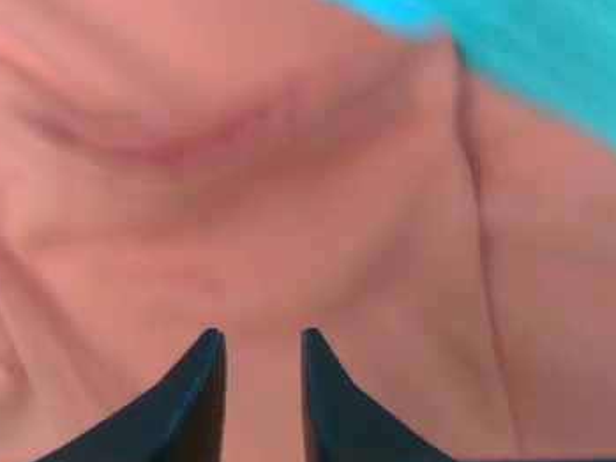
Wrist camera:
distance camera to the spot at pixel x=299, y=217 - 20.0 centimeters.
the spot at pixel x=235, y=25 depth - 20.0 centimeters.
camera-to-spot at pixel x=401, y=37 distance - 19.1 centimeters.
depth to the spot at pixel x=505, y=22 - 18.5 centimeters.
